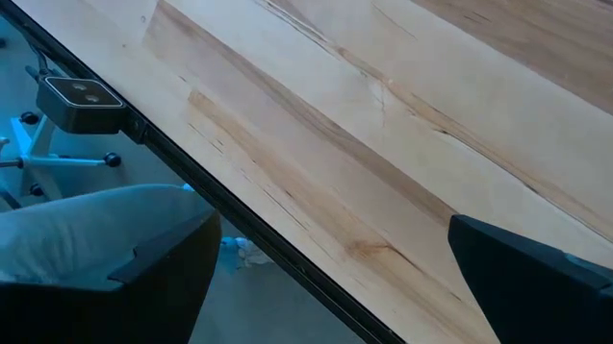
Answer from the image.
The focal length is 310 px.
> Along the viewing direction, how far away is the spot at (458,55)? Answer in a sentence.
From the viewpoint of this photo, the spot at (458,55) is 182 mm away.
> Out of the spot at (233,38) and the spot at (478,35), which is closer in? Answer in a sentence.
Of the spot at (233,38) and the spot at (478,35), the lower depth value goes to the spot at (478,35).
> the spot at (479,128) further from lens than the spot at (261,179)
No.
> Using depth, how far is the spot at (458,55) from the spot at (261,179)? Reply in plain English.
Straight-line distance, the spot at (458,55) to the spot at (261,179): 159 mm.
